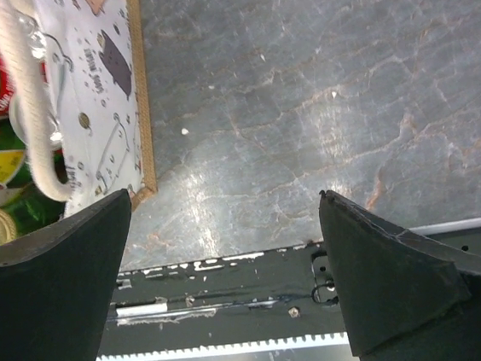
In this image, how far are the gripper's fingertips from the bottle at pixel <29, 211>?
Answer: Looks like 16.9 centimeters.
